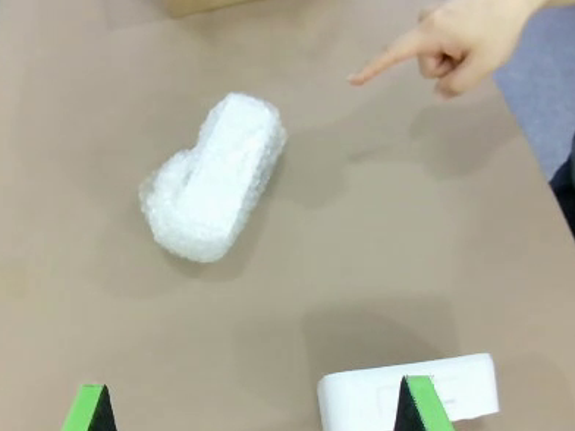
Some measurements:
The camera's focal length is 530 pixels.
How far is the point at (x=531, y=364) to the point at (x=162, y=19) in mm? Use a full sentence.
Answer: As the crow flies, the point at (x=531, y=364) to the point at (x=162, y=19) is 570mm.
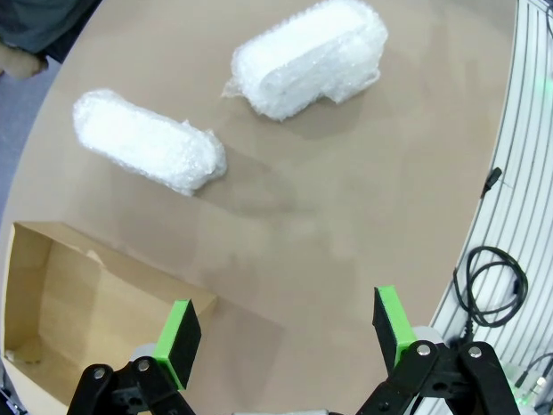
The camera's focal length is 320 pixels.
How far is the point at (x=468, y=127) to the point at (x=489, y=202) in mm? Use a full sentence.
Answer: As the crow flies, the point at (x=468, y=127) to the point at (x=489, y=202) is 194mm.
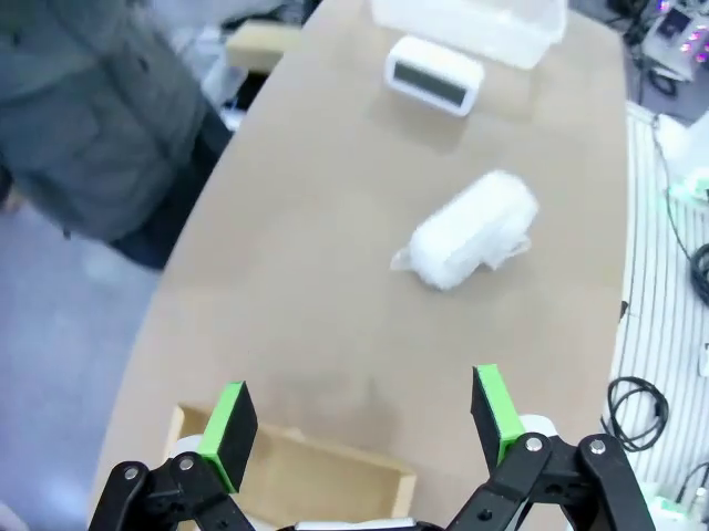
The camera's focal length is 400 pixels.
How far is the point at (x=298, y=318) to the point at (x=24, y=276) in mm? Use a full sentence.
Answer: As the crow flies, the point at (x=298, y=318) to the point at (x=24, y=276) is 1810mm.
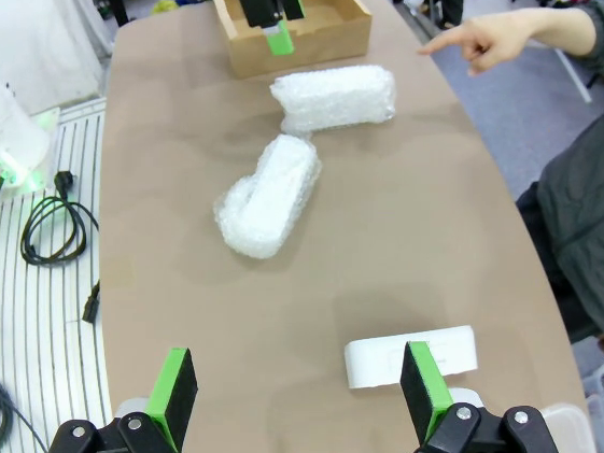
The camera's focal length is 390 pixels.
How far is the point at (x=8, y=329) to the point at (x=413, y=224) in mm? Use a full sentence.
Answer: As the crow flies, the point at (x=8, y=329) to the point at (x=413, y=224) is 716mm.
